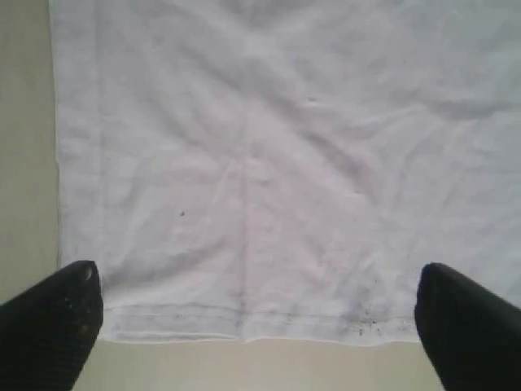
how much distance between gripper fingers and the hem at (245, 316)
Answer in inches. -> ~7.5 inches.
